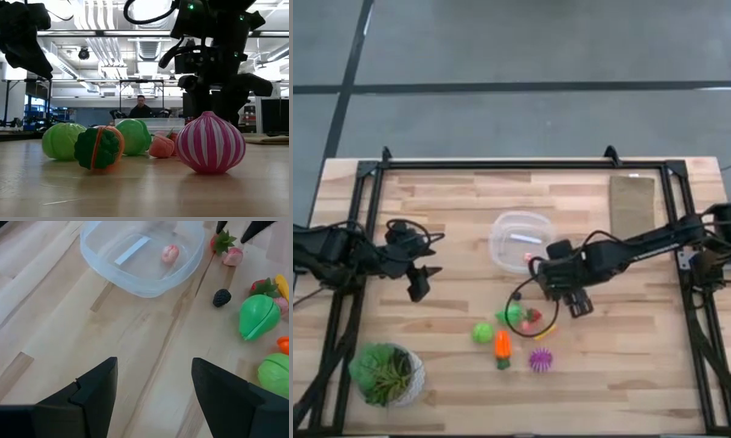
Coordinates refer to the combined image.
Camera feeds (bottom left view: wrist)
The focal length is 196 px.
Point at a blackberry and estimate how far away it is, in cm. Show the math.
Position in the image: (220, 297)
Edges: (213, 305), (228, 291)
Span in pixels = √((228 − 213)² + (305 − 291)²) = 21 px
Actual span ≈ 2.9 cm
Distance = focal length × actual span / span in pixels = 196 × 2.9 / 21 = 27.1 cm
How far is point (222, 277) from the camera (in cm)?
32.1
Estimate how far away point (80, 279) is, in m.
0.304
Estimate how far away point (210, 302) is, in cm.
29.9
